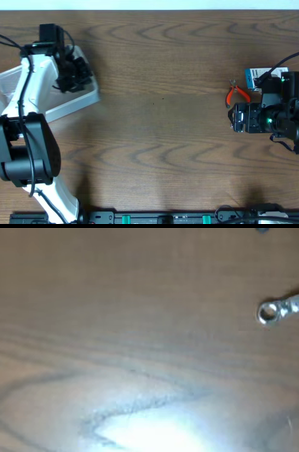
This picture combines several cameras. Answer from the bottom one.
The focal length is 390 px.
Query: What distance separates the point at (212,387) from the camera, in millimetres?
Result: 310 mm.
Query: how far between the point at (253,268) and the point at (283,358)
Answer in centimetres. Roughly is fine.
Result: 7 cm.
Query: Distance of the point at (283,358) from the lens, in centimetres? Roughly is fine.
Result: 29 cm.
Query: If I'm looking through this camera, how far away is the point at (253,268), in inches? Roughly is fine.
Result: 12 in.
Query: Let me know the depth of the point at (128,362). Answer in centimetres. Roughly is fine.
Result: 33 cm.
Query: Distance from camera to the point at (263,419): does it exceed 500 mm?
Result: No.
